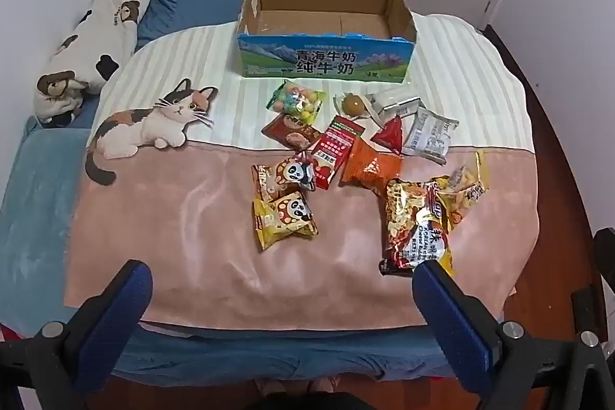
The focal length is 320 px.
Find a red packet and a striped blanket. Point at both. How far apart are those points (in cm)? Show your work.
Red packet: at (331, 150), depth ≈ 46.0 cm
Striped blanket: at (175, 210), depth ≈ 43.5 cm
Difference in the image plane ≈ 24.0 cm
Depth difference = 46.0 - 43.5 = 2.5 cm
Straight-line distance = √(difference in the image plane² + depth difference²) = √(24.0² + 2.5²) = 24.1 cm
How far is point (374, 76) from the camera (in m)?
0.518
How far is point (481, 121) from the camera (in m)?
0.468
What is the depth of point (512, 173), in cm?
41.8
